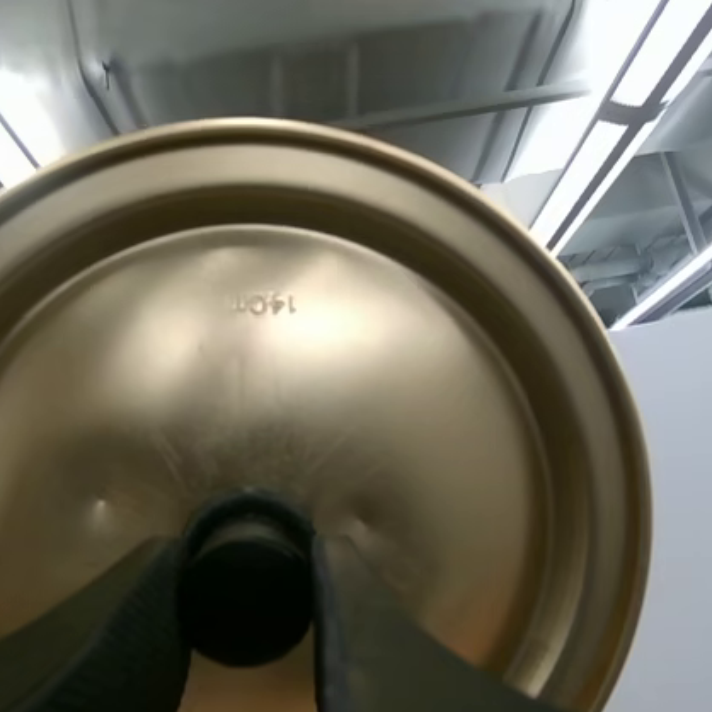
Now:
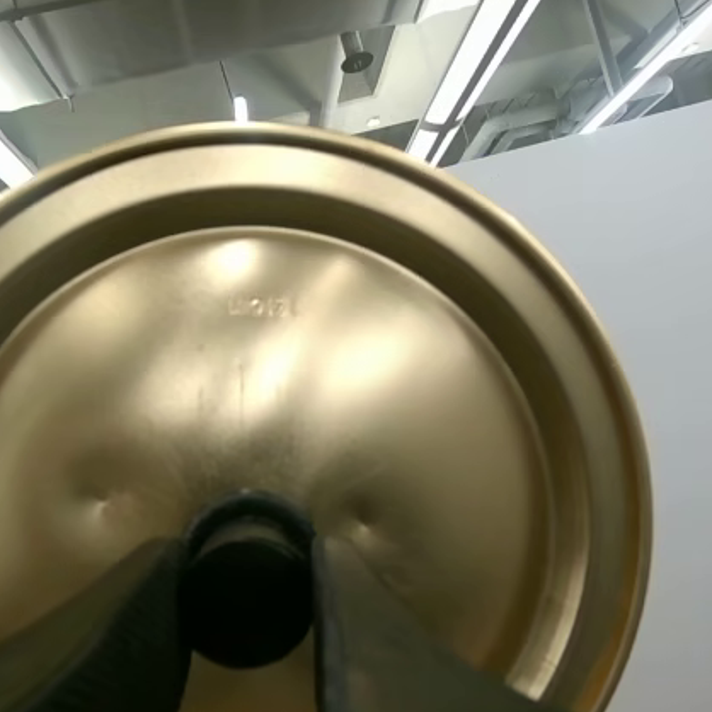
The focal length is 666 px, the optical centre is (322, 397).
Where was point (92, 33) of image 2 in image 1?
hidden
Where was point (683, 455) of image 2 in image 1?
out of view
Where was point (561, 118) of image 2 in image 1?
[643, 272]
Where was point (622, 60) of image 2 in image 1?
[705, 221]
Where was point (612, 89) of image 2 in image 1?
[695, 247]
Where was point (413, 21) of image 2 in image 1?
[500, 181]
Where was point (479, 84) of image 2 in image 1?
[564, 236]
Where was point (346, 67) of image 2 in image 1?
hidden
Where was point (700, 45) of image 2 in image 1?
out of view
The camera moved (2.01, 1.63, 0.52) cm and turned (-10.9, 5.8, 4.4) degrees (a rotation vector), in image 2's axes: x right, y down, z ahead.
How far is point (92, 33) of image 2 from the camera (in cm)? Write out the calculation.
In image 1: hidden, so can't triangulate
Depth by eye ≈ 199.2 cm
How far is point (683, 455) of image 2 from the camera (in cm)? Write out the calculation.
In image 1: out of view, so can't triangulate
Depth by eye ≈ 41.0 cm
